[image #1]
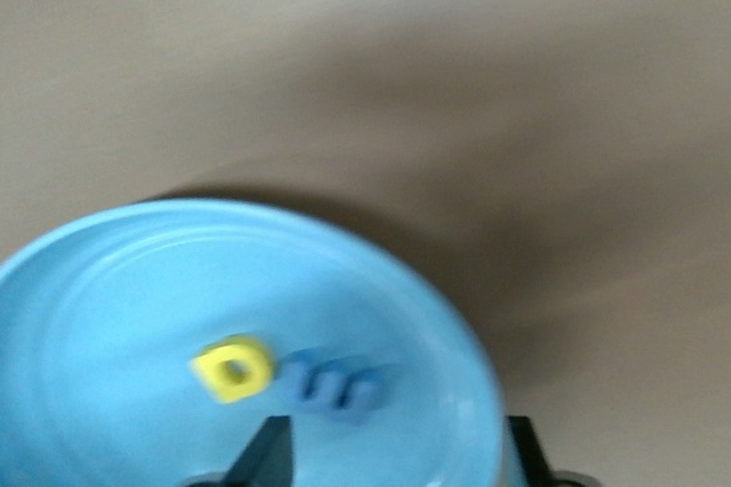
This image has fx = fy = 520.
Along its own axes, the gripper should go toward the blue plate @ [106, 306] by 11 centimetres left and 4 centimetres up.
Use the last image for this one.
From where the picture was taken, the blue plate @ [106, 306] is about 19 centimetres away.
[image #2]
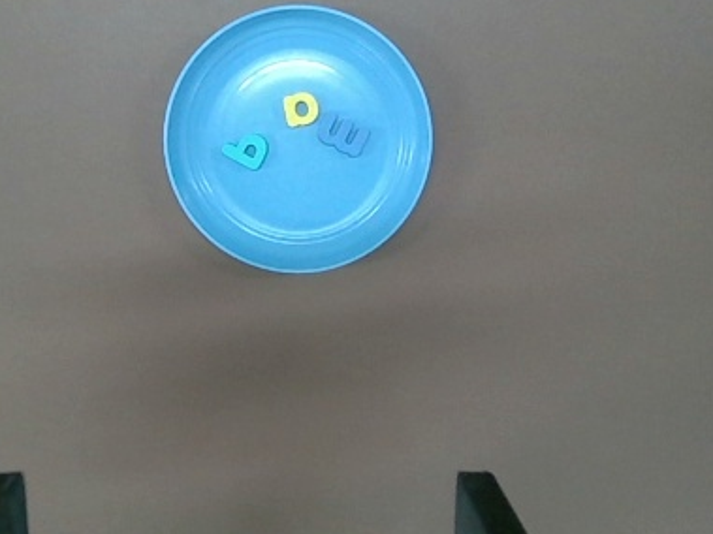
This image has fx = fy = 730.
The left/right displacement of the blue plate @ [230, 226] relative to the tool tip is 4 centimetres left.
